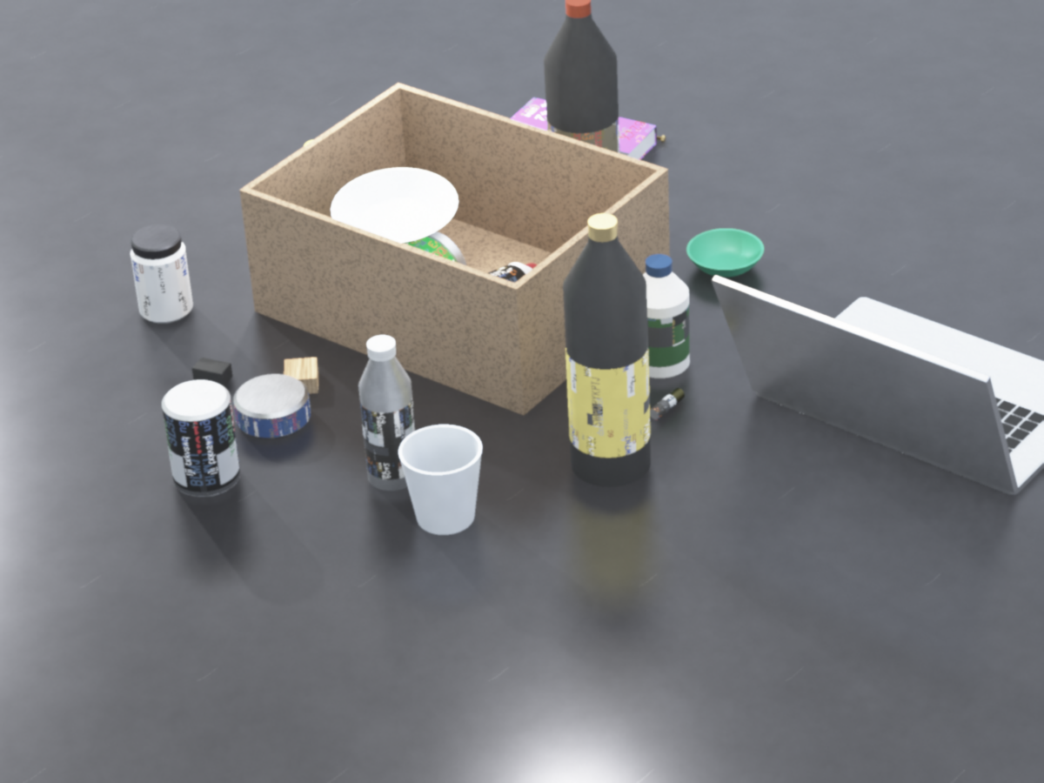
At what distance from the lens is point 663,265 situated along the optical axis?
300.8 centimetres

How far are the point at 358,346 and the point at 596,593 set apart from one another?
0.53 metres

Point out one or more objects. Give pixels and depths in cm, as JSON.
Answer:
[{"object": "bottle", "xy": [607, 361], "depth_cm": 281.0}, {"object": "bowl", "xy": [725, 251], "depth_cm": 327.1}]

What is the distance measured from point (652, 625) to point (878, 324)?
0.58 m

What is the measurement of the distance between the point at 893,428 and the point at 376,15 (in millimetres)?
1264

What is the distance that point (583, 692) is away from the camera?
8.650 feet

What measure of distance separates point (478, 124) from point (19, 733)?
3.324ft

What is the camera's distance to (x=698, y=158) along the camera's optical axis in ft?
11.37

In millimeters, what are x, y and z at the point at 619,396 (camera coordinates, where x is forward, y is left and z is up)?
(2837, -103, -5)

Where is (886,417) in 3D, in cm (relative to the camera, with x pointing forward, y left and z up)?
(288.3, -39.3, -2.8)

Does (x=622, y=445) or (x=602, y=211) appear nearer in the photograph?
(x=622, y=445)

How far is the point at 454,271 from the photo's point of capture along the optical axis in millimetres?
2970

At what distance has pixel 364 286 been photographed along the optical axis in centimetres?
307.6

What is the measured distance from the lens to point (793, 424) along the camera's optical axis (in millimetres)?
2983

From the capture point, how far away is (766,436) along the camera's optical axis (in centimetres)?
296.7

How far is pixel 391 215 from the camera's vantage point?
10.444ft

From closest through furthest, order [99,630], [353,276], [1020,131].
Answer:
[99,630] < [353,276] < [1020,131]

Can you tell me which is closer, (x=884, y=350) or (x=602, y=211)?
(x=884, y=350)
